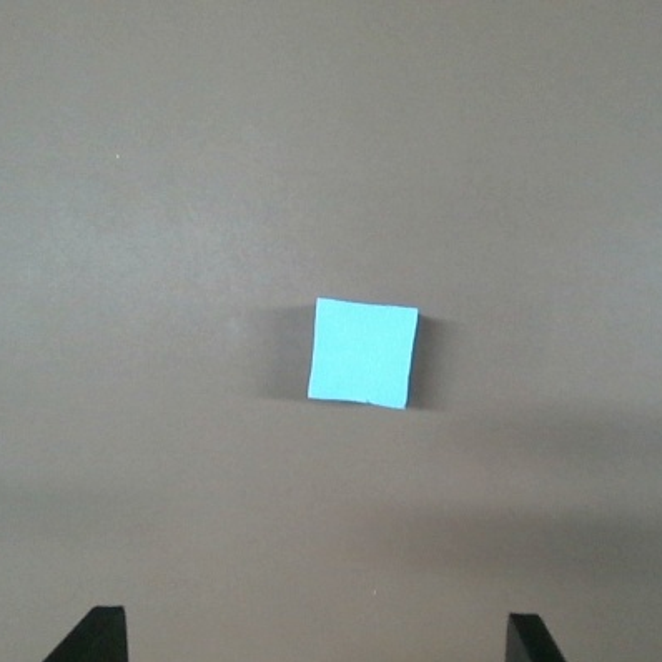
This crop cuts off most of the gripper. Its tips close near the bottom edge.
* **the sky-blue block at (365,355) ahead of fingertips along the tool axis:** 223 millimeters
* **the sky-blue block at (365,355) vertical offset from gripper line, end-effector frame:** 73 millimeters up
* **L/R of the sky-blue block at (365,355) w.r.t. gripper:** right
